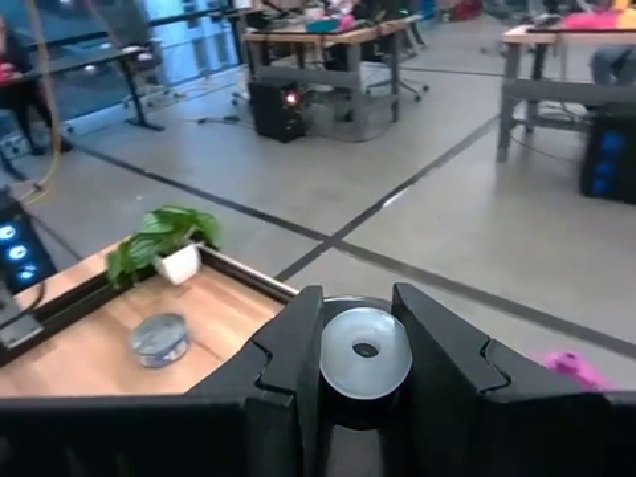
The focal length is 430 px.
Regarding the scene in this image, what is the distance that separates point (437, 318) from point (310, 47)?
155.92 inches

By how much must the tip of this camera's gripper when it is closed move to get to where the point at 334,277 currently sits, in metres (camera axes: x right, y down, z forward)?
(0.071, 0.176, 2.049)

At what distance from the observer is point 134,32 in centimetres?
478.0

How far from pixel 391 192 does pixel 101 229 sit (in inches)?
75.77

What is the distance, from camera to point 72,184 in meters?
3.60

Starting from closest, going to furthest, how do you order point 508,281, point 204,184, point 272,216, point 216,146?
point 508,281 → point 272,216 → point 204,184 → point 216,146

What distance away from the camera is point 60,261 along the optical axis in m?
2.58

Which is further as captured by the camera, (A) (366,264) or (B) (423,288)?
(A) (366,264)

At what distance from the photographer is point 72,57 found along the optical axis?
14.551ft

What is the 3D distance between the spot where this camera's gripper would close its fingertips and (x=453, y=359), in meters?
0.04

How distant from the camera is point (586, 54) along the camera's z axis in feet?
11.11

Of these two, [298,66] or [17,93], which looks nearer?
[298,66]

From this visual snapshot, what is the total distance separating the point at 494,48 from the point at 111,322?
5978 millimetres

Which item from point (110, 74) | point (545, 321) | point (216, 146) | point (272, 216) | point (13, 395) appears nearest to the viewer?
point (13, 395)

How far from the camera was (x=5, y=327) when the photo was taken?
709 mm

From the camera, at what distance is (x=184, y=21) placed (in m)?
5.18

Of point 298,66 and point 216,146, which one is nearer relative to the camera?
point 298,66

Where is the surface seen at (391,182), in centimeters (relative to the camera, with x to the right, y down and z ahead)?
(50.2, -38.5, 293.7)

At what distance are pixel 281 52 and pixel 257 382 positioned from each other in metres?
4.17

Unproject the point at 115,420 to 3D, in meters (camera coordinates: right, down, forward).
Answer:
(-0.016, 0.015, 0.035)

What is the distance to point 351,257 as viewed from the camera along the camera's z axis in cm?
228.2

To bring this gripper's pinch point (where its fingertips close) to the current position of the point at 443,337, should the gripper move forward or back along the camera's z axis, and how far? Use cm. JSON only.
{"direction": "back", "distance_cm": 3.1}

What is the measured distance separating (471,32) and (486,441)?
23.128ft

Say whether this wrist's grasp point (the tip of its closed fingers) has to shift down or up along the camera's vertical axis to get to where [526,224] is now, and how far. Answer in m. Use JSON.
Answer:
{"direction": "up", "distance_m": 0.095}

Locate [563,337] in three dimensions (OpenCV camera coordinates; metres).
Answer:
(0.976, 0.391, 1.688)

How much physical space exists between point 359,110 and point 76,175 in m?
2.51

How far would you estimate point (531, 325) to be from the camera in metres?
1.76
